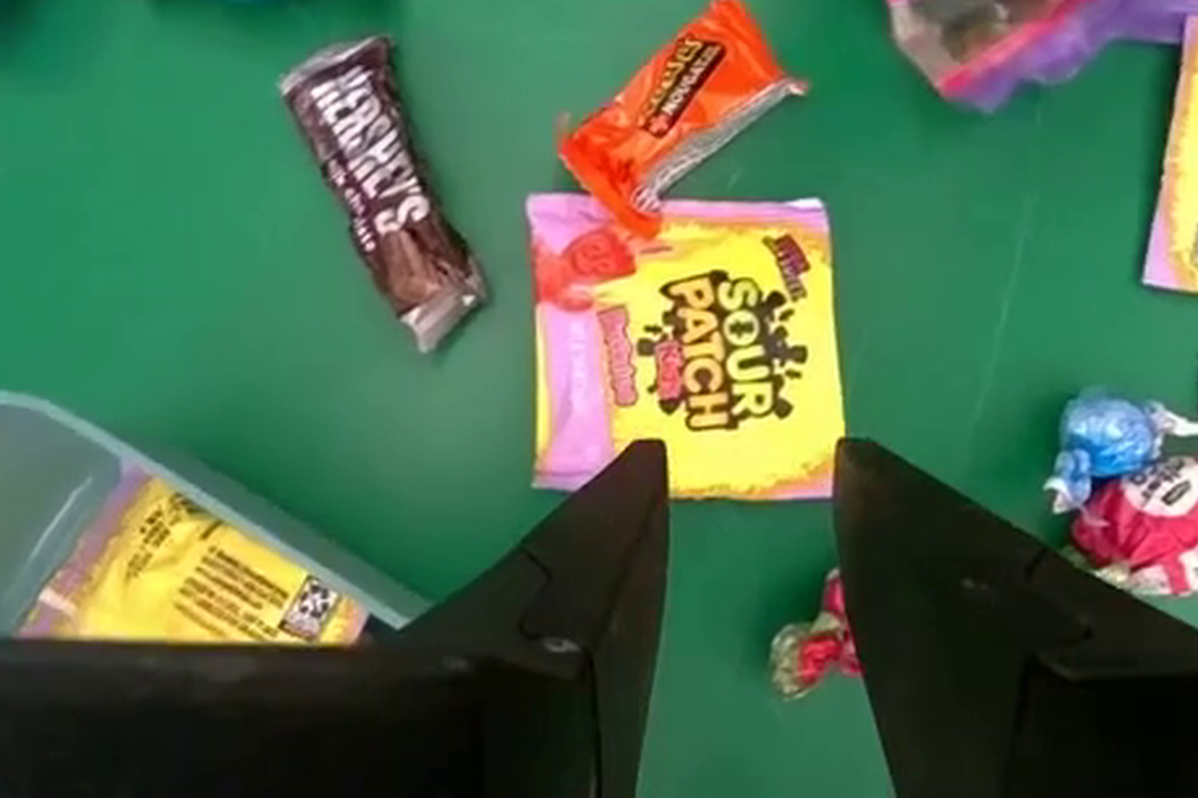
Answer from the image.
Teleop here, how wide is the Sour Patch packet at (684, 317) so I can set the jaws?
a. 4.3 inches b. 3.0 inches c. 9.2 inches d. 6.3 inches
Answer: b.
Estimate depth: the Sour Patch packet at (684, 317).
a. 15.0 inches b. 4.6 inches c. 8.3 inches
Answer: c.
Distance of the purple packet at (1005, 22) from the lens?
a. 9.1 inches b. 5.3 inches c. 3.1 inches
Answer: a.
